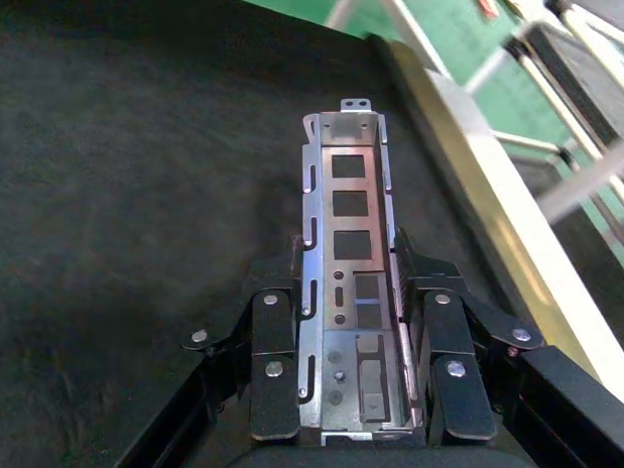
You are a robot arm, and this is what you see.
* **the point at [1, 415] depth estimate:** 16.0 centimetres
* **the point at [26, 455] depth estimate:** 15.8 centimetres
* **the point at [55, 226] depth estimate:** 20.4 centimetres
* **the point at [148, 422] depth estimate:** 8.4 centimetres
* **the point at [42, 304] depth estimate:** 18.5 centimetres
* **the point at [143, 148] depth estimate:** 25.2 centimetres
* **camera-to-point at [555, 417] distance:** 9.2 centimetres
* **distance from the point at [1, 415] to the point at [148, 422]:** 11.5 centimetres
